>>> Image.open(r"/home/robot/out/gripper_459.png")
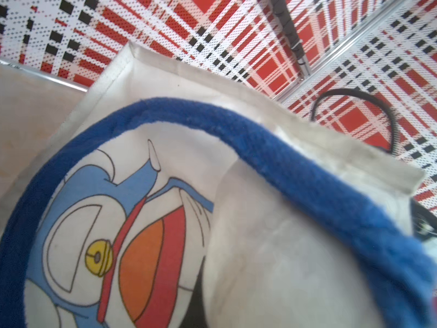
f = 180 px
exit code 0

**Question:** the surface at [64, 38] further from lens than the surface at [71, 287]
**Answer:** Yes.

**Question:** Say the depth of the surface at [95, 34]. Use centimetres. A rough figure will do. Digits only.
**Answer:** 41

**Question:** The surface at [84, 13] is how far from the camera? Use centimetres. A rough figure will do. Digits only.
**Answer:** 37

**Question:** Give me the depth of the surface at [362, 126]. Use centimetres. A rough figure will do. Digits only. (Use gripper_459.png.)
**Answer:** 72

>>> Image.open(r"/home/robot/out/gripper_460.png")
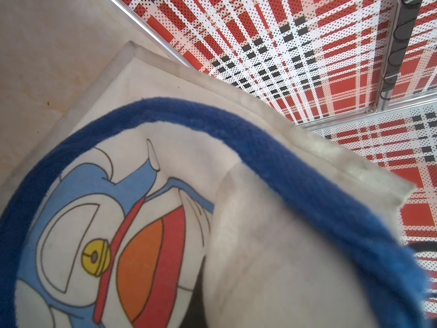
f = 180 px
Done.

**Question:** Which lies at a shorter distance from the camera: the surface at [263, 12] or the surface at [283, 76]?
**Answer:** surface at [263, 12]

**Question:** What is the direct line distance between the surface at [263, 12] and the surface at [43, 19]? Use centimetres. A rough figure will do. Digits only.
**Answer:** 41

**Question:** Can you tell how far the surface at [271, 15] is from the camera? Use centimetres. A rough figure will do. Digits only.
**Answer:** 42

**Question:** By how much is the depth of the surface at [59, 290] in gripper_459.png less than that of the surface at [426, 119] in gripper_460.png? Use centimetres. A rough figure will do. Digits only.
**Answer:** 55

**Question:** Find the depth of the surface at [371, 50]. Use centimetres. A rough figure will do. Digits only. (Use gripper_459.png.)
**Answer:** 72

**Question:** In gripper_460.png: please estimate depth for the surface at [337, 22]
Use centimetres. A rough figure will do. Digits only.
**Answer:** 43

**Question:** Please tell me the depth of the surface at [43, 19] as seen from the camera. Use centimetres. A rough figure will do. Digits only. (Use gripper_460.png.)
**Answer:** 25

